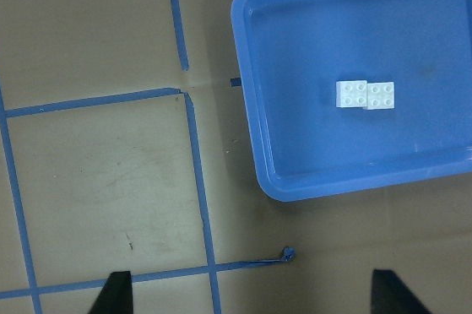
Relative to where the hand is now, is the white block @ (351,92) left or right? Looks like right.
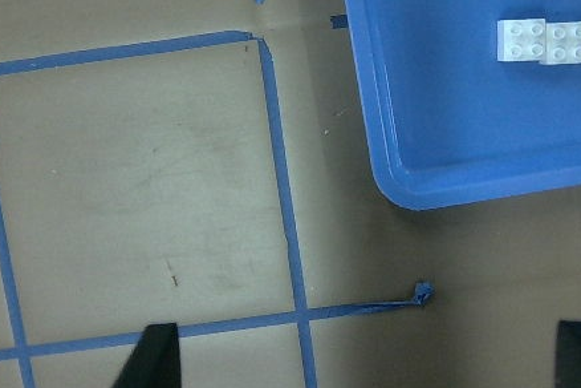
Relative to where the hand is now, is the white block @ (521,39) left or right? Looks like right.
